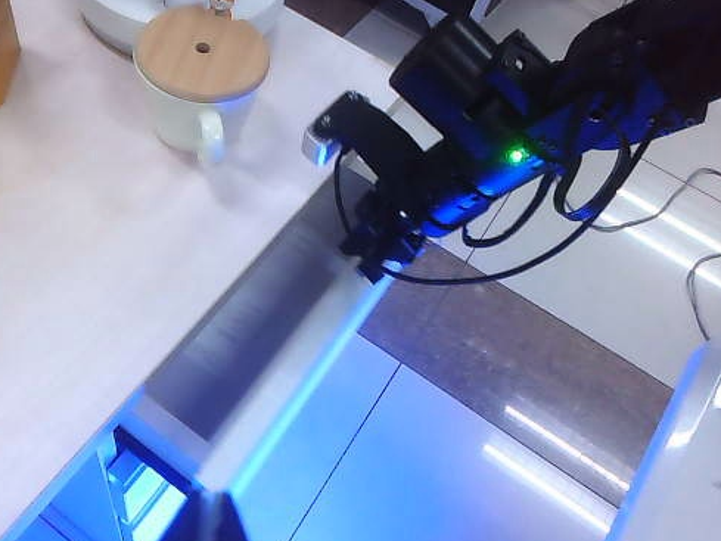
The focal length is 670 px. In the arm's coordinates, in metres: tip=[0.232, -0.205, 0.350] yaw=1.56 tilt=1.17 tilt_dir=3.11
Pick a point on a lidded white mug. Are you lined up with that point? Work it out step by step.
Lidded white mug: at (196, 80)
Going straight down, the gripper lands: below the image
Gap right in the image ≈ -0.039 m
Gap up in the image ≈ 0.369 m
Image right, in the arm's axes = (cos(yaw), sin(yaw)) = (cos(1.56), sin(1.56)) = (0.011, 1.000)
Image up, in the arm's axes = (-sin(yaw), cos(yaw)) = (-1.000, 0.011)
Move = gap right * image right + gap up * image up = -0.039 * (0.011, 1.000) + 0.369 * (-1.000, 0.011) = (-0.369, -0.035) m
Target = tip + move = (0.232, -0.205) + (-0.369, -0.035) = (-0.137, -0.240) m
Length of the move = sqrt((-0.369)^2 + (-0.035)^2) = 0.371 m
Lined up (within 0.02 m)? 0.371 >= 0.02, so no
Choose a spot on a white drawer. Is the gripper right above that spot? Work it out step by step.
White drawer: at (277, 388)
Going straight down, the gripper lands: below the image
Gap right in the image ≈ 0.035 m
Gap up in the image ≈ 0.183 m
Image right, in the arm's axes = (cos(yaw), sin(yaw)) = (cos(1.56), sin(1.56)) = (0.011, 1.000)
Image up, in the arm's axes = (-sin(yaw), cos(yaw)) = (-1.000, 0.011)
Move = gap right * image right + gap up * image up = 0.035 * (0.011, 1.000) + 0.183 * (-1.000, 0.011) = (-0.183, 0.037) m
Target = tip + move = (0.232, -0.205) + (-0.183, 0.037) = (0.049, -0.168) m
Length of the move = sqrt((-0.183)^2 + 0.037^2) = 0.187 m
Lined up (within 0.02 m)? 0.187 >= 0.02, so no
